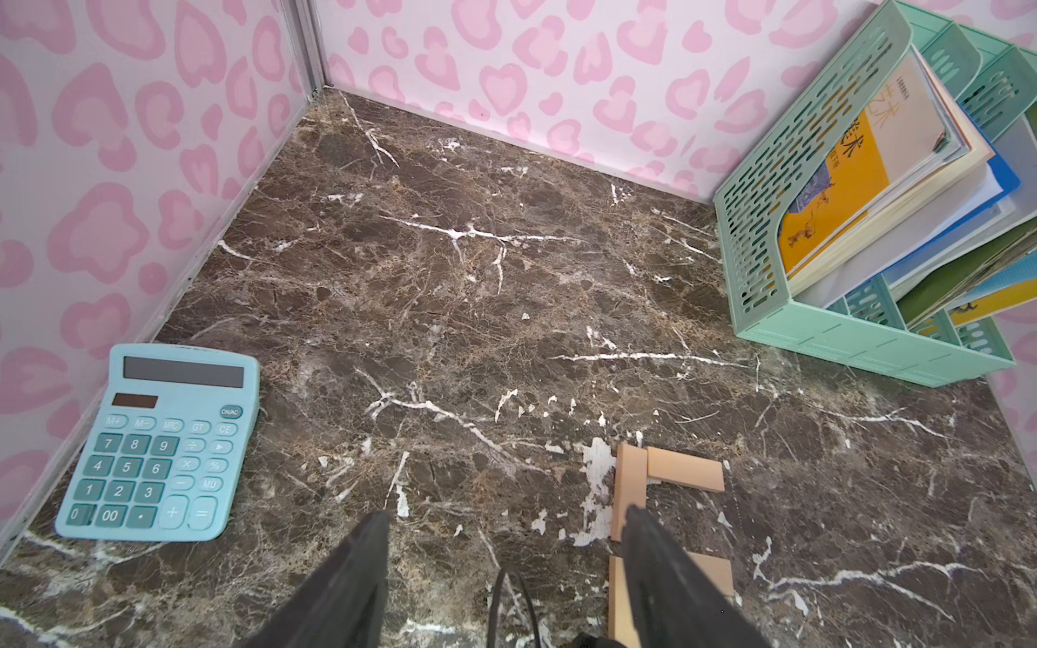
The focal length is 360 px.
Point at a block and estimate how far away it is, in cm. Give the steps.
Location: (671, 466)
Edges: (648, 462), (723, 478)
Size in the image = √((723 − 648)² + (478 − 462)²) = 77 px
Actual size ≈ 8.8 cm
Distance = focal length × actual size ÷ size in the image = 360 × 8.8 ÷ 77 = 41.1 cm
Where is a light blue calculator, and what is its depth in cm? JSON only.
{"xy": [153, 484], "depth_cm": 29.0}
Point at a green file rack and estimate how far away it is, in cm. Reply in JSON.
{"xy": [859, 333], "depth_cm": 44.9}
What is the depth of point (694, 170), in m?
0.60
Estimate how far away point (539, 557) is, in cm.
34.1
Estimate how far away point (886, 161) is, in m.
0.34
